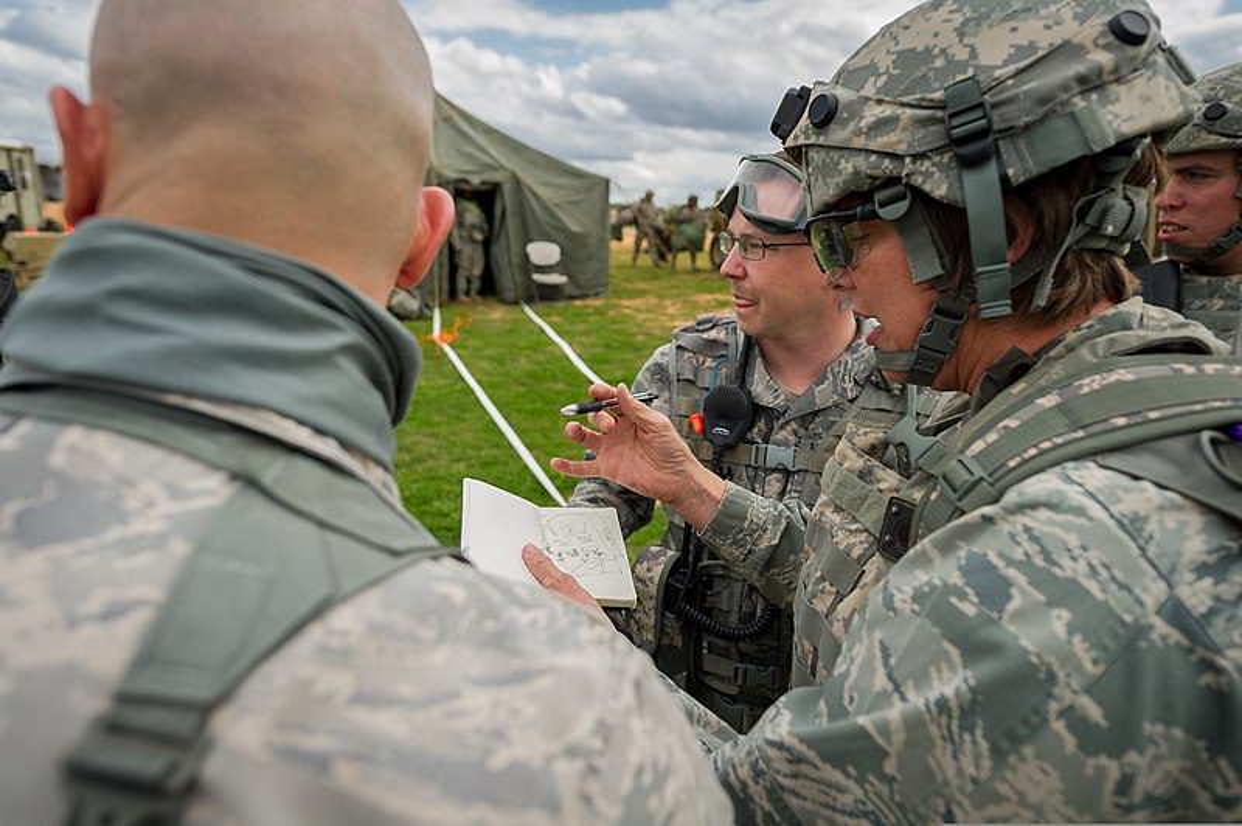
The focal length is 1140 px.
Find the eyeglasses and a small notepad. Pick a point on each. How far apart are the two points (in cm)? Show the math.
Eyeglasses: pixel (752, 244), depth ≈ 148.1 cm
Small notepad: pixel (553, 534), depth ≈ 127.8 cm
Offset across the image ≈ 43.2 cm
Depth offset = 148.1 - 127.8 = 20.3 cm
Total distance = √(offset across the image² + depth offset²) = √(43.2² + 20.3²) = 47.7 cm
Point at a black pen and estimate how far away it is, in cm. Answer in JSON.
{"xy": [603, 404], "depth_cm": 131.0}
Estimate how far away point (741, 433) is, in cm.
143.5
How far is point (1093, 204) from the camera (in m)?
0.899
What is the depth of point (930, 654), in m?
0.805
